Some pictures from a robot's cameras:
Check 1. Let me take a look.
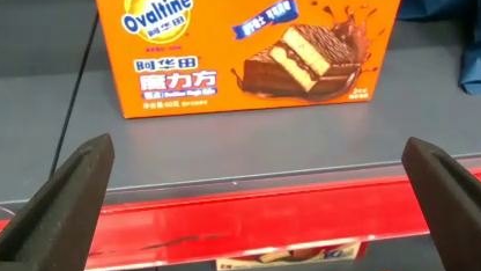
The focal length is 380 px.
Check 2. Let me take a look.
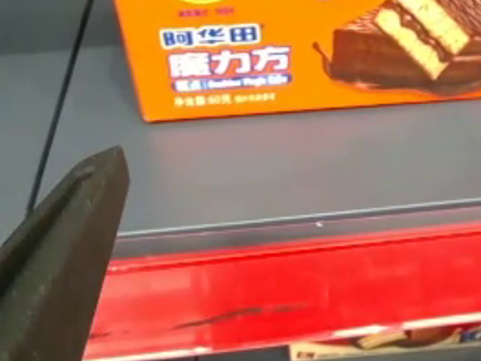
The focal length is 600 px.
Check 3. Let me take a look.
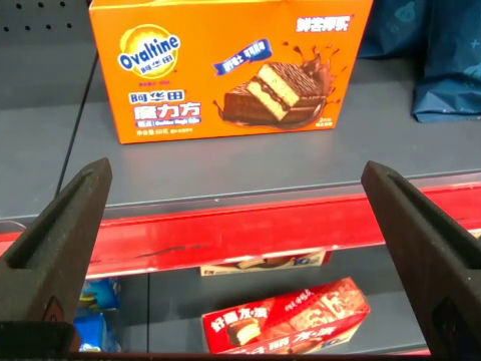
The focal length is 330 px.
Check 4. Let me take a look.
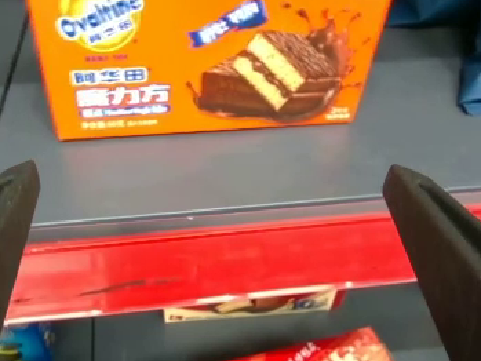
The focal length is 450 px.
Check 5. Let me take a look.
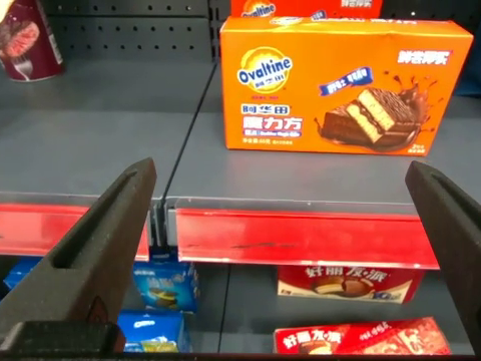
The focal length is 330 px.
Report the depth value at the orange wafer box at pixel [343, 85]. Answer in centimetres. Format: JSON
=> {"value_cm": 25.3}
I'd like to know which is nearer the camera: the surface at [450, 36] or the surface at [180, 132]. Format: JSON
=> {"value": "surface at [450, 36]"}
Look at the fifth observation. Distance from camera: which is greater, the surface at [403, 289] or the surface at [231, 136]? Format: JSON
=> {"value": "surface at [403, 289]"}
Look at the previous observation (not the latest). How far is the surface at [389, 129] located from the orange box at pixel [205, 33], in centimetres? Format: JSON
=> {"value_cm": 13.1}
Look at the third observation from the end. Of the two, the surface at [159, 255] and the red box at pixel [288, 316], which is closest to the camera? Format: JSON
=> {"value": "surface at [159, 255]"}
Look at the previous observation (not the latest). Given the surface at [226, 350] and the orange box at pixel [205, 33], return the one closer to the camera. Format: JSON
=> {"value": "orange box at pixel [205, 33]"}
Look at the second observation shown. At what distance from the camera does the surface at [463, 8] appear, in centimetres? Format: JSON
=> {"value_cm": 23.6}
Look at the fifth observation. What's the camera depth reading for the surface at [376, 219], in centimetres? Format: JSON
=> {"value_cm": 23.3}
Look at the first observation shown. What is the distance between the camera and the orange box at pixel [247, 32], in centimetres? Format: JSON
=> {"value_cm": 23.9}
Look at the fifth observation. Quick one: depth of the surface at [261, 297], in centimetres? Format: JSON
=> {"value_cm": 64.3}
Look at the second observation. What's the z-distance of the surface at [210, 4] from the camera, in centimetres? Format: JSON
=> {"value_cm": 23.7}
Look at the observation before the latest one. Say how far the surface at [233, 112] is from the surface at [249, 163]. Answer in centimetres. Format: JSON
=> {"value_cm": 3.4}
